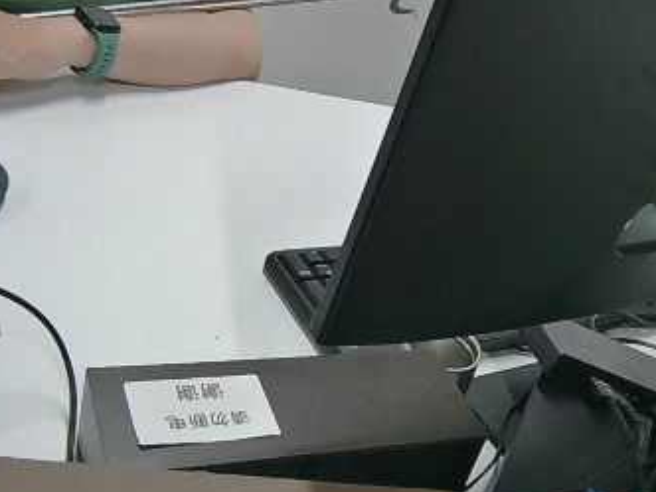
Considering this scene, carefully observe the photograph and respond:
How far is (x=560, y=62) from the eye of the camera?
15.95 inches

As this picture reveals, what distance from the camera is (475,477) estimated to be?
0.604 metres

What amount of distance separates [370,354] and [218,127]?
1.416ft

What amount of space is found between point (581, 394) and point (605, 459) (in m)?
0.055

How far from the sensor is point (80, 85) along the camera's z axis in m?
0.945

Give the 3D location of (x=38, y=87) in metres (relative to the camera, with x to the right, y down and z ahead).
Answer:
(-0.290, -0.158, 0.920)

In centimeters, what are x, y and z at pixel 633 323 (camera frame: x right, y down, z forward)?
(26.8, 6.8, 80.0)

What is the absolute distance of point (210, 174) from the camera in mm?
860

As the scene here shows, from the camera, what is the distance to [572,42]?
15.76 inches

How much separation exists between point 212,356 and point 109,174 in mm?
247

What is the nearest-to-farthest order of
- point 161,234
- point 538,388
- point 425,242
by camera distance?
point 425,242
point 538,388
point 161,234

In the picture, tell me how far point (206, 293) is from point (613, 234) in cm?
32.2

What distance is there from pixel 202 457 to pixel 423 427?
5.36 inches

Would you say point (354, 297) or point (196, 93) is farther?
point (196, 93)

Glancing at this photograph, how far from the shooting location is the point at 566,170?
0.458 m

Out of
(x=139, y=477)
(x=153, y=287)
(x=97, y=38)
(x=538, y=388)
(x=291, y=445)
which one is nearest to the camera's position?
(x=139, y=477)

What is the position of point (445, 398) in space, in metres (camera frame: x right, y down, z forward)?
(0.073, 0.094, 0.564)

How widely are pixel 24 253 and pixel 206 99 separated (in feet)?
1.159

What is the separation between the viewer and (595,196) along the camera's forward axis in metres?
0.483

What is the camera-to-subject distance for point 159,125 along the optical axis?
2.999 feet

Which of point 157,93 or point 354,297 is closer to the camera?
point 354,297

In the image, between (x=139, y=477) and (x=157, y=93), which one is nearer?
(x=139, y=477)

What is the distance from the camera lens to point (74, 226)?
739mm
